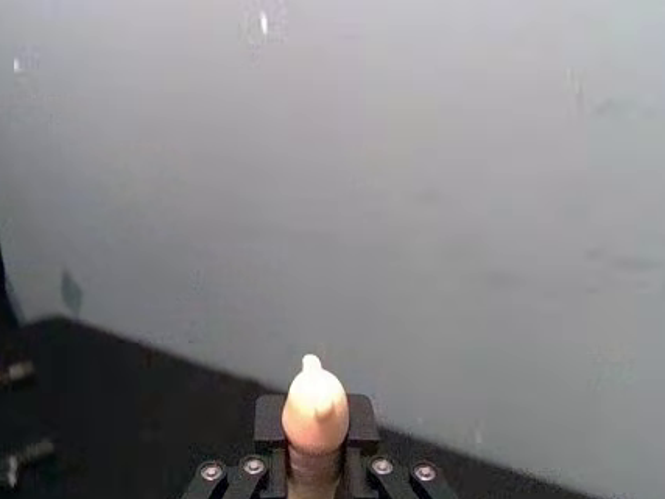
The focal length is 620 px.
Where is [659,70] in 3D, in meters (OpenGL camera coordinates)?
(0.172, 0.095, -0.331)

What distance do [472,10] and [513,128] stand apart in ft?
0.253

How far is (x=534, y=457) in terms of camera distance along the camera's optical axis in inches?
18.96

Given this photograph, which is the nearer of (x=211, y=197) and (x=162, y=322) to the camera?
(x=211, y=197)

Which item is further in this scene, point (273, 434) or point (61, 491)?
point (61, 491)

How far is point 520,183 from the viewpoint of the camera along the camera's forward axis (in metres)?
0.402

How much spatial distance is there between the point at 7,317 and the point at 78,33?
58.5 centimetres

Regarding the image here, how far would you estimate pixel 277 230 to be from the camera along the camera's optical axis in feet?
1.818

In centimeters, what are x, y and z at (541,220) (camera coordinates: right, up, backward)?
(13.3, 1.9, -40.3)

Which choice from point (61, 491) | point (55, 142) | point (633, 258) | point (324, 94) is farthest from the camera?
point (55, 142)

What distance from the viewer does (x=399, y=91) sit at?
1.399ft

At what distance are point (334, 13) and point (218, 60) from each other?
0.130 meters

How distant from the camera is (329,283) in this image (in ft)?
1.776

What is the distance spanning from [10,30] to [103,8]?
204mm

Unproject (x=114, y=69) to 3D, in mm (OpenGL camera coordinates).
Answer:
(-225, 186, -608)

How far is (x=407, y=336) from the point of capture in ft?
1.677

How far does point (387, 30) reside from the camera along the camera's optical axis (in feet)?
1.357

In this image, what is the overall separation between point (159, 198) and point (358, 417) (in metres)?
0.541

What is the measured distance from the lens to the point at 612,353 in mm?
412

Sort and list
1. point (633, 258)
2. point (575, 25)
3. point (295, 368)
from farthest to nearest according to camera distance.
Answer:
point (295, 368) > point (633, 258) > point (575, 25)

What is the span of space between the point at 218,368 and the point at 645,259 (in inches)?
18.35

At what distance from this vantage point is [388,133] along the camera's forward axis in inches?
17.51

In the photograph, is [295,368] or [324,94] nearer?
[324,94]
